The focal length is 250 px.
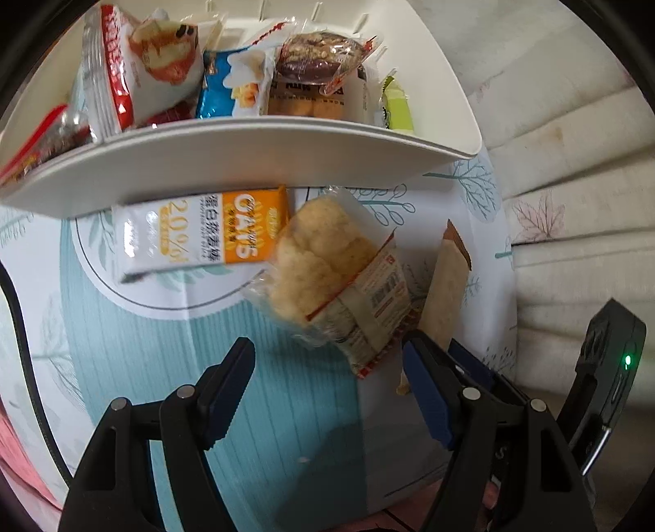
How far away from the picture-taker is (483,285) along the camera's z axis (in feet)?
0.725

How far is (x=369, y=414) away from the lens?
17.8cm

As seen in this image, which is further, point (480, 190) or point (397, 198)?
point (480, 190)

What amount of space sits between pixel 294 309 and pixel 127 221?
0.118 meters

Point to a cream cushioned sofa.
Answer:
(573, 143)

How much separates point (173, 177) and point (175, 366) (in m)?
0.118

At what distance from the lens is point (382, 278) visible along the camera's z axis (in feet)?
0.454

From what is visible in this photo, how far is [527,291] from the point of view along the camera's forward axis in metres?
0.226

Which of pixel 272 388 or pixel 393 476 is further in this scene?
pixel 393 476

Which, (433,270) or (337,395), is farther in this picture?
(433,270)

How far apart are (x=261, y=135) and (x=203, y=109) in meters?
0.051

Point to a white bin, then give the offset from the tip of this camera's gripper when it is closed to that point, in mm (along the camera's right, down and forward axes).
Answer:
(246,152), offset (-35, -90, -32)

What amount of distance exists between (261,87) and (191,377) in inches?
7.10

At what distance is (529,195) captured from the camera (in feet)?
0.656

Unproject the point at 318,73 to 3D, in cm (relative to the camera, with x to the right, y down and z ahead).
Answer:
(-0.4, -11.5, 10.8)

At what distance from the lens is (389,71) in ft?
0.553

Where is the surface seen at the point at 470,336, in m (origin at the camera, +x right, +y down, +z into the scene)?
(0.142, 0.058, 0.214)

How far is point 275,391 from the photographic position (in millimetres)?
158

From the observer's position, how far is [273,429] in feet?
0.510
